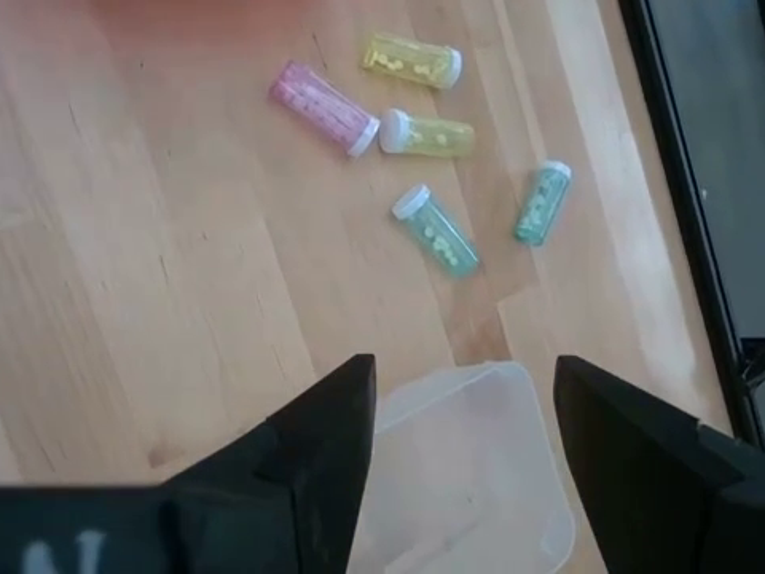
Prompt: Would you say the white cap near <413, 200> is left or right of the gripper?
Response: left

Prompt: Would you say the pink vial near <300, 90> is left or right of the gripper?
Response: left

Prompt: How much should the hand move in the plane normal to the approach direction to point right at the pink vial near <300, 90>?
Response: 8.2 centimetres left, 5.9 centimetres up

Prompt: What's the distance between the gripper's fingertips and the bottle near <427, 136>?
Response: 24.7 centimetres

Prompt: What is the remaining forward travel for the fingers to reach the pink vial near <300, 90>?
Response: 21.7 centimetres

